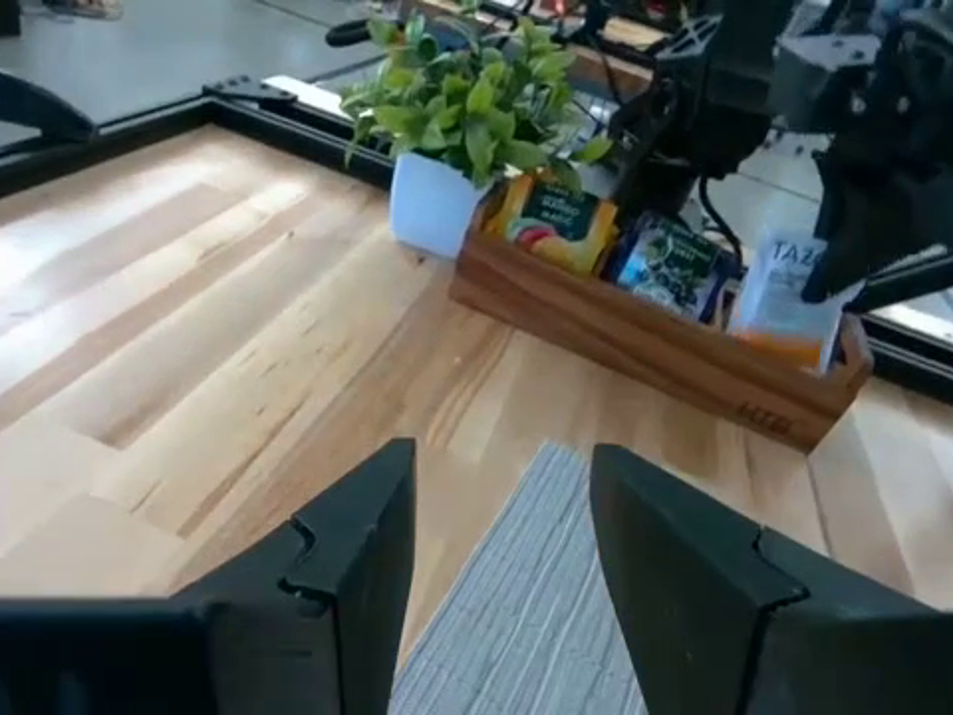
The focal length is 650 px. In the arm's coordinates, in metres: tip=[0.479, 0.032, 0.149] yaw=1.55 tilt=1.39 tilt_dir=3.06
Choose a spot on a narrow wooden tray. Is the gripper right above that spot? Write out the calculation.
Narrow wooden tray: pixel (654, 326)
Spot straight below the gripper: below the image
Offset right in the image: about 0.131 m
Offset up in the image: about 0.256 m
Image right, in the arm's axes = (cos(yaw), sin(yaw)) = (cos(1.55), sin(1.55)) = (0.021, 1.000)
Image up, in the arm's axes = (-sin(yaw), cos(yaw)) = (-1.000, 0.021)
Move = offset right * image right + offset up * image up = 0.131 * (0.021, 1.000) + 0.256 * (-1.000, 0.021) = (-0.253, 0.136) m
Goal = tip + move = (0.479, 0.032) + (-0.253, 0.136) = (0.226, 0.168) m
Distance to move = sqrt((-0.253)^2 + 0.136^2) = 0.287 m
Lined up (within 0.02 m)? 0.287 >= 0.02, so no
